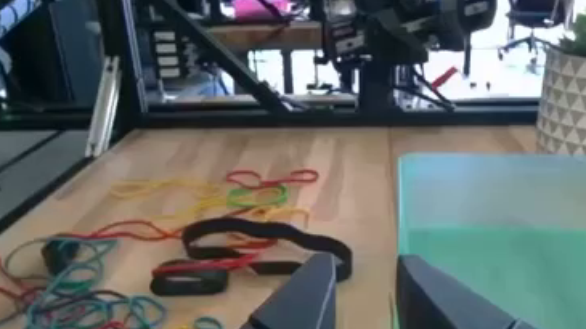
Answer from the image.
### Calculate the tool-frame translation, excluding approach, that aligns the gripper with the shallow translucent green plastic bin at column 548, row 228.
Aligning the claw with the shallow translucent green plastic bin at column 548, row 228 in the end effector's frame takes 18.1 centimeters right and 13.2 centimeters down.

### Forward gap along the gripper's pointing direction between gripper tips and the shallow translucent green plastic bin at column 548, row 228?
Only counting the approach direction, the shallow translucent green plastic bin at column 548, row 228 is forward of the fingertip plane by 31.6 centimeters.

